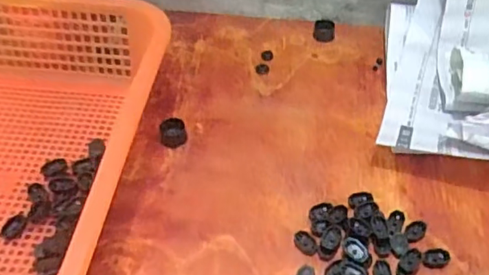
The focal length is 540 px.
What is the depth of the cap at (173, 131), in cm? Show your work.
Edge pixels: (173, 117), (173, 148)
Actual size ≈ 3.0 cm
Apparent size = 148 - 117 = 31 px
Depth = focal length * actual size / apparent size = 540 * 3.0 / 31 = 52.3 cm
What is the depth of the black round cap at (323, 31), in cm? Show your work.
Edge pixels: (323, 19), (323, 42)
Actual size ≈ 2.8 cm
Apparent size = 42 - 19 = 23 px
Depth = focal length * actual size / apparent size = 540 * 2.8 / 23 = 65.7 cm
